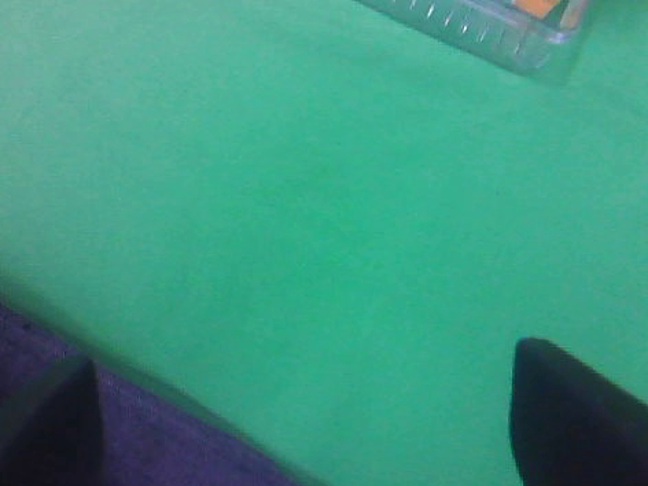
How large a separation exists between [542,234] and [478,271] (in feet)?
0.133

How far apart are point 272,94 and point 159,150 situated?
0.218 feet

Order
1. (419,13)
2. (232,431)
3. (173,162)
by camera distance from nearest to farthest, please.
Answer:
(232,431) → (173,162) → (419,13)

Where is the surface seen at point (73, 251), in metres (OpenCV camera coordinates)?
(-0.119, 0.004, 0.321)

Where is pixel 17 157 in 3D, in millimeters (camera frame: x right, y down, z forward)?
(-151, -42, 332)

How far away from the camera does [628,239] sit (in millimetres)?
358

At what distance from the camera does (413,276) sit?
33.8cm

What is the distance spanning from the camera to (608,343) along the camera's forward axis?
1.117 feet

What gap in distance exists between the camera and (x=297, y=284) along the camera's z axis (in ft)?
1.082

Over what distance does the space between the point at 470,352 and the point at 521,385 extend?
217mm

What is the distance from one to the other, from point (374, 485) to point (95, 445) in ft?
0.703

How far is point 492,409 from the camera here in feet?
1.062

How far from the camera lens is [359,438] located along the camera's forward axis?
31.3cm

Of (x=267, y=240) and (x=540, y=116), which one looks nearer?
(x=267, y=240)

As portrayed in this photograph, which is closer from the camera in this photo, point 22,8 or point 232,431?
point 232,431

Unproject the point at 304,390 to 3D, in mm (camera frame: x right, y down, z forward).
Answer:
(-9, 67, 316)

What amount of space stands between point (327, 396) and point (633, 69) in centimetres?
25.2

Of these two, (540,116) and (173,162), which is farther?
(540,116)

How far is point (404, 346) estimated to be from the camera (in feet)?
1.074

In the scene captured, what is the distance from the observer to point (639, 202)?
0.366 m

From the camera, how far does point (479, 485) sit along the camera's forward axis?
12.34 inches

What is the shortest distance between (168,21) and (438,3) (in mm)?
144

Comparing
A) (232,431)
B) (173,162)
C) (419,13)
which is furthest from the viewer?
(419,13)
